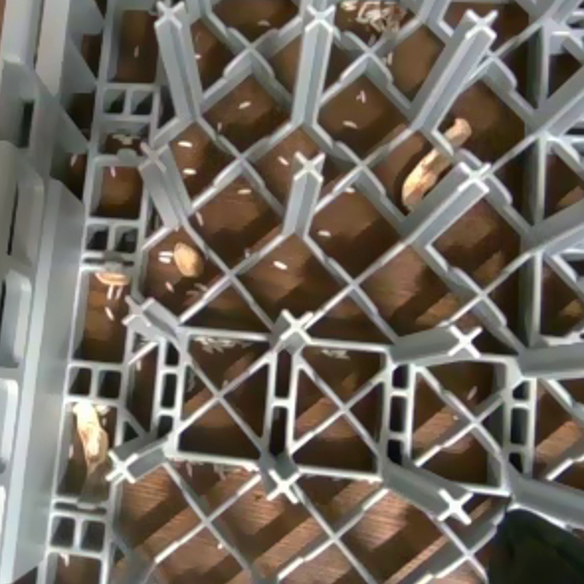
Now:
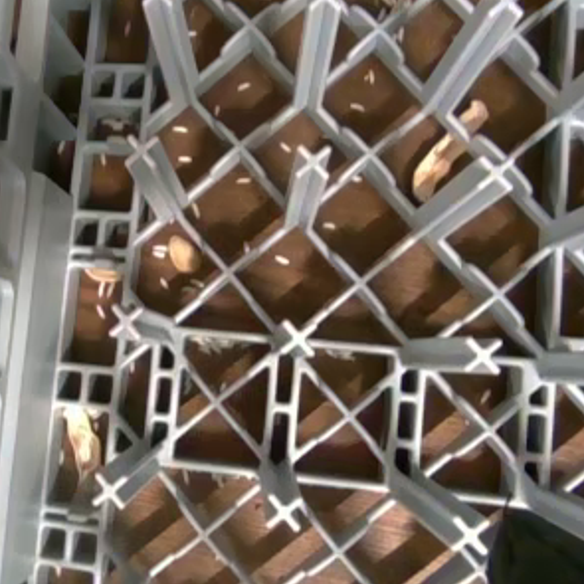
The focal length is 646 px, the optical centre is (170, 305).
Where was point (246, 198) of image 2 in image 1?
[247, 208]
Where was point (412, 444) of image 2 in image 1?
[403, 436]
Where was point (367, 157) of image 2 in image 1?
[359, 168]
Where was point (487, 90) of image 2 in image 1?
[470, 109]
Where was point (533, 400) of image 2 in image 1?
[516, 395]
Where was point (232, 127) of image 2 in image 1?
[234, 141]
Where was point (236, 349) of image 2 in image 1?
[237, 348]
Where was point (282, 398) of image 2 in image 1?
[280, 393]
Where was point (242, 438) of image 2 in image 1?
[243, 431]
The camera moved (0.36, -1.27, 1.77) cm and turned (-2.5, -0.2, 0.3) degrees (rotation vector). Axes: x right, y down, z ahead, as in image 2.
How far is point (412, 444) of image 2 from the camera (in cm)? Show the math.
In image 1: (403, 436)
Lens distortion: small
Without the rotation = (403, 436) rotated by (2.5, 0.2, -0.3) degrees = (404, 406)
Shift in y = 406 − 444 = -38 px
Pixels from centre = 406 − 305 = 101 px
Depth = (focal length × move down − pixels from centre × move ahead) ÷ shift = (646 × (-1.27) − 101 × 1.77) ÷ (-38) = (-820.42 − 178.77) ÷ (-38) = -999.19 ÷ (-38) = 26.3 cm
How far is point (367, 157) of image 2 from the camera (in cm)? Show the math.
In image 1: (359, 168)
Lens distortion: small
Without the rotation = (359, 168) rotated by (2.5, 0.2, -0.3) degrees = (363, 137)
Shift in y = 137 − 157 = -20 px
Pixels from centre = 137 − 305 = -168 px
Depth = (focal length × move down − pixels from centre × move ahead) ÷ shift = (646 × (-1.27) − (-168) × 1.77) ÷ (-20) = (-820.42 − (-297.36)) ÷ (-20) = -523.06 ÷ (-20) = 26.2 cm
